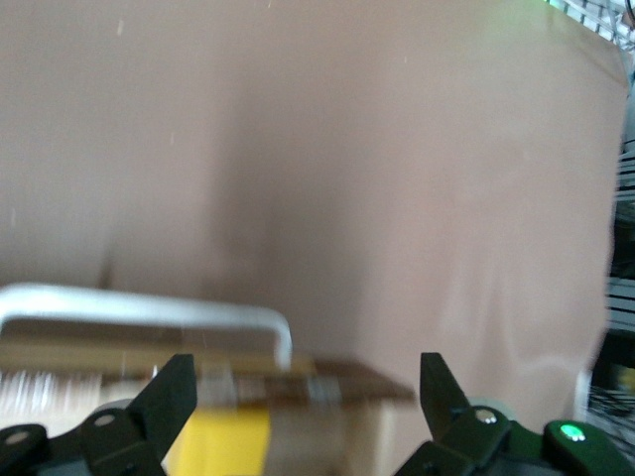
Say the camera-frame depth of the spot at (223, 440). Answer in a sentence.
The camera is 26.1 cm from the spot at (223, 440).

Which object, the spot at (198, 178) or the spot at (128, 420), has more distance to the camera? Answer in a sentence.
The spot at (198, 178) is the more distant one.

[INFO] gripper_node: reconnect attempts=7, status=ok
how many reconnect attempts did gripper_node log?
7 attempts

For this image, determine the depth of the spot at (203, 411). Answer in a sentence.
The spot at (203, 411) sits about 26.2 cm away.

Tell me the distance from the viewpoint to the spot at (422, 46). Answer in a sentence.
The depth is 47.7 cm.

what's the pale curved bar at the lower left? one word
Handle

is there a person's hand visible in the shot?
No, there's no hand in view.

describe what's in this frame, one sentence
A blurry wrist-camera view of a large plain beige-pink surface, with a pale curved handle, brown edges and a yellow patch at the lower left, and black gripper fingers along the bottom.

